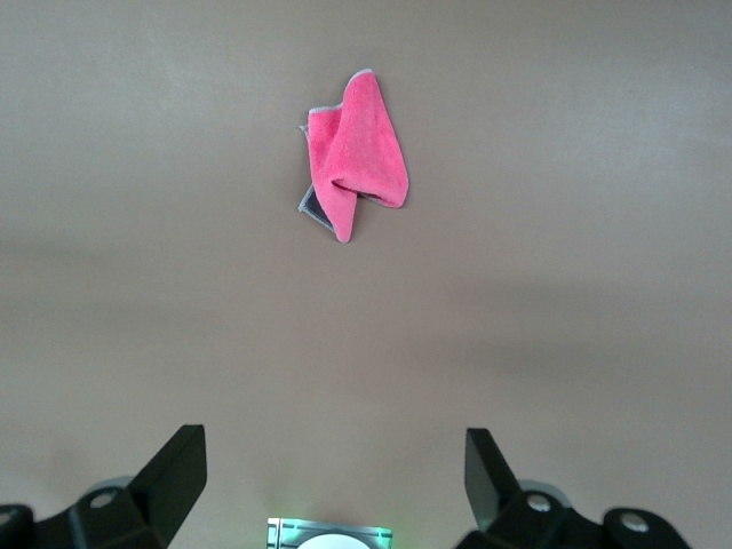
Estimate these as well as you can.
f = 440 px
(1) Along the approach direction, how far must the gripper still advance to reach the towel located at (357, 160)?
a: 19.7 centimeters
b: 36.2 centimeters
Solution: b
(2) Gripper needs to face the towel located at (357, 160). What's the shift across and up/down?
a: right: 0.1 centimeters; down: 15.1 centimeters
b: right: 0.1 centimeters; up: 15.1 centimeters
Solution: b
